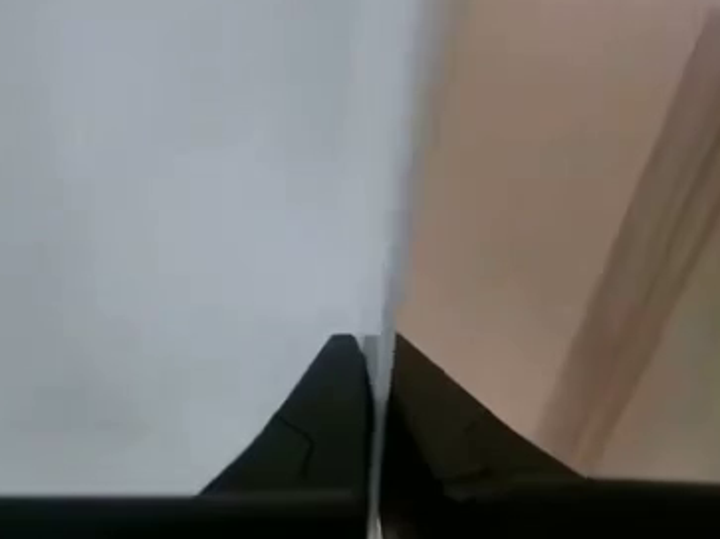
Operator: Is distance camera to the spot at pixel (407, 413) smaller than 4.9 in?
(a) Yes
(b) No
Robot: a
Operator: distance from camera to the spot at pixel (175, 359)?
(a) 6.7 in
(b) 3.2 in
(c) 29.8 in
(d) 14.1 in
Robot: a
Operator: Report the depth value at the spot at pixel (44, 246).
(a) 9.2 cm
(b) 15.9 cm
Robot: b
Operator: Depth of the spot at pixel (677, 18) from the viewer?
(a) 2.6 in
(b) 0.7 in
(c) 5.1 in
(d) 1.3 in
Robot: c
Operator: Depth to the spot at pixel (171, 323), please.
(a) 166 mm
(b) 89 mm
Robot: a
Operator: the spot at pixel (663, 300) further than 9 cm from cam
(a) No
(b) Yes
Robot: b
